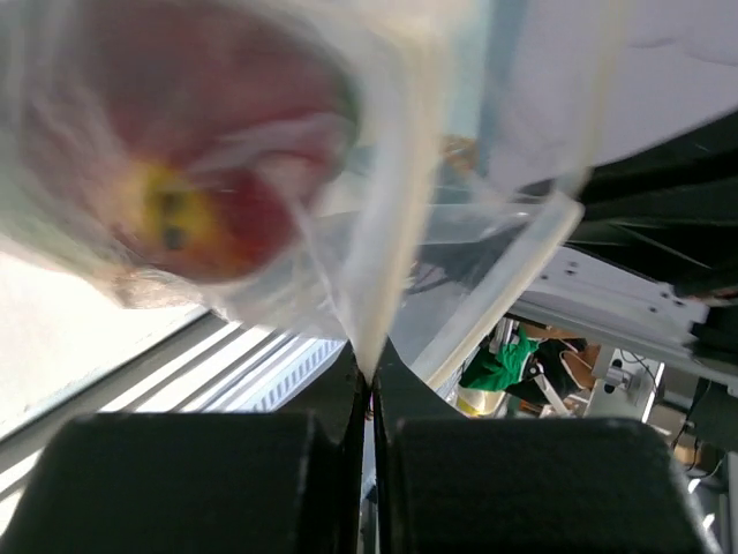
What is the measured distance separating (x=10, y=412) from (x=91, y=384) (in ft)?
0.139

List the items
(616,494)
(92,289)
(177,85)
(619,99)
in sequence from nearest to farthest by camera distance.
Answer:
(616,494) → (177,85) → (92,289) → (619,99)

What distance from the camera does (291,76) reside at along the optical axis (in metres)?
0.182

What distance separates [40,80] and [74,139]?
24 mm

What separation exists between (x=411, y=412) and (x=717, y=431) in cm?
102.2

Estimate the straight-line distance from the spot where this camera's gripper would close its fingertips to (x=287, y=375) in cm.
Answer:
33.4

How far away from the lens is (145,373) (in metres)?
0.312

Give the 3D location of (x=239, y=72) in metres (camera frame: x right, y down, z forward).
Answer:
(-0.055, -0.085, 0.183)

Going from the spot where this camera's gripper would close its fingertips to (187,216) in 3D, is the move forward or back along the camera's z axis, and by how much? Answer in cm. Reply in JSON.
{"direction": "forward", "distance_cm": 4.1}

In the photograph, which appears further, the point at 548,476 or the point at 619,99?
the point at 619,99

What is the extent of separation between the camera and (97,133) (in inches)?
7.57

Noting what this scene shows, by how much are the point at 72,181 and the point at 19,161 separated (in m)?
0.021

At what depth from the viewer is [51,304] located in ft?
0.800

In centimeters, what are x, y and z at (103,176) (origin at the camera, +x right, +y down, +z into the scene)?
(-11.9, -4.6, 19.6)

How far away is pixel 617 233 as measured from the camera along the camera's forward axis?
19.3 cm

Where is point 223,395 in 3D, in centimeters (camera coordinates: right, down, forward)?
(-12.9, 9.9, 38.6)

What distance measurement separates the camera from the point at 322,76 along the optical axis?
7.16 inches

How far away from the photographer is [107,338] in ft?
0.916

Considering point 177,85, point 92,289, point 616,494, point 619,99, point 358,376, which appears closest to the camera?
point 616,494

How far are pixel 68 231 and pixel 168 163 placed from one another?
6.0 cm

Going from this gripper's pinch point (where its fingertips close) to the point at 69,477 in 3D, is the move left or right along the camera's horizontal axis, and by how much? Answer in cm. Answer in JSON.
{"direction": "left", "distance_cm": 1.9}

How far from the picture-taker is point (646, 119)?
0.655 m

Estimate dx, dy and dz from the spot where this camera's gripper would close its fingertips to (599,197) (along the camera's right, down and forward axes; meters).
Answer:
(0.094, -0.051, 0.034)

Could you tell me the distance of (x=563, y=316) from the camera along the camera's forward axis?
0.855 metres

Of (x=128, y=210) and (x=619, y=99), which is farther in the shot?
(x=619, y=99)

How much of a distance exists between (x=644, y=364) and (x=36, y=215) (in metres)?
1.127
